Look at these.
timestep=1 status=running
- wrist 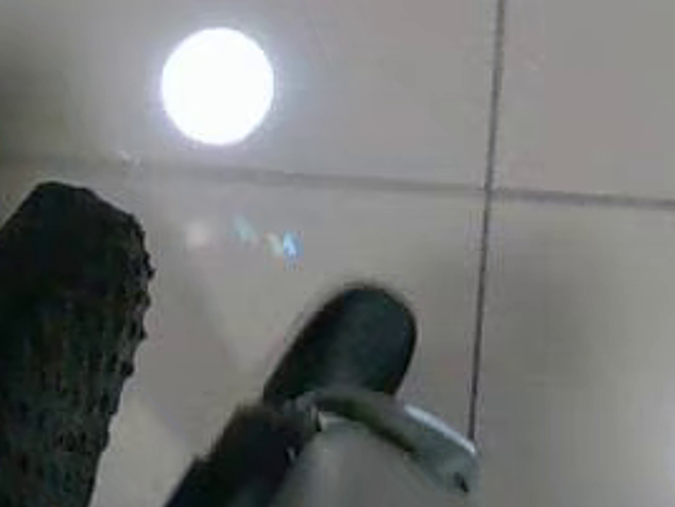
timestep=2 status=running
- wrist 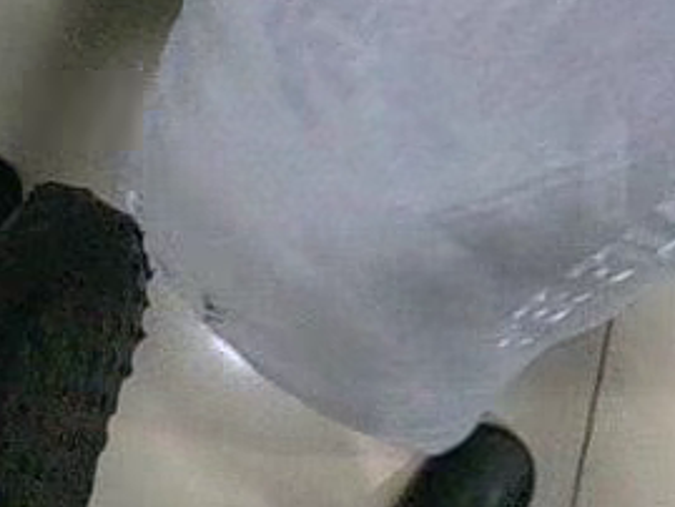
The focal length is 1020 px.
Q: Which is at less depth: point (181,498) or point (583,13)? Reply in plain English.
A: Point (583,13) is closer.
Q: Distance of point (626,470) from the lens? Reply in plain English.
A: Somewhere near 24.9 inches.
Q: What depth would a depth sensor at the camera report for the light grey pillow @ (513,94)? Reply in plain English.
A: Roughly 12.8 inches.
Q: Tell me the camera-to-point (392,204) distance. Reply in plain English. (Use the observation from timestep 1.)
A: Roughly 23.9 inches from the viewpoint.
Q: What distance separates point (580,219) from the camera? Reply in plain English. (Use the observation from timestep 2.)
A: Point (580,219) sits about 13.8 inches away.
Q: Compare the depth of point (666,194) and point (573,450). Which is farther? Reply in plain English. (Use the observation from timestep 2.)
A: My answer is point (573,450).
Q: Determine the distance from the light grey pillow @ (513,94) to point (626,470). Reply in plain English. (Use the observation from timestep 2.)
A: It comes to 15.0 inches.
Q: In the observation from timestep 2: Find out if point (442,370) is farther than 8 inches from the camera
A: Yes.
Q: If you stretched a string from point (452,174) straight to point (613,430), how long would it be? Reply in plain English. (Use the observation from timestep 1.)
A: approx 6.9 inches
